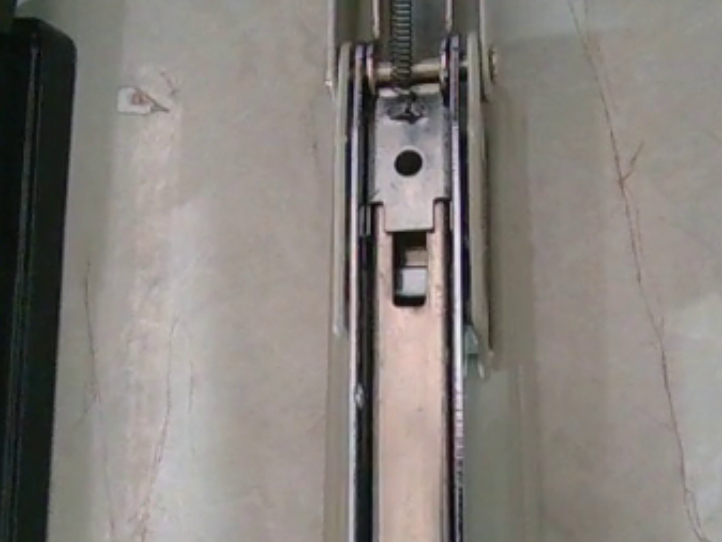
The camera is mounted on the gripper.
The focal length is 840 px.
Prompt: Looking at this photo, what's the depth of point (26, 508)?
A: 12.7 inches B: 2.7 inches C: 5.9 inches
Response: C

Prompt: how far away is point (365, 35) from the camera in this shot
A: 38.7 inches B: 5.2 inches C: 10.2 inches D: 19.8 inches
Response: B

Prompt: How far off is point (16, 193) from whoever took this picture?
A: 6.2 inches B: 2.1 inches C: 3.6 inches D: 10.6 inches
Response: A

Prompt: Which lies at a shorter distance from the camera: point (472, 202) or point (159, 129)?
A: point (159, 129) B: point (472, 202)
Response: B

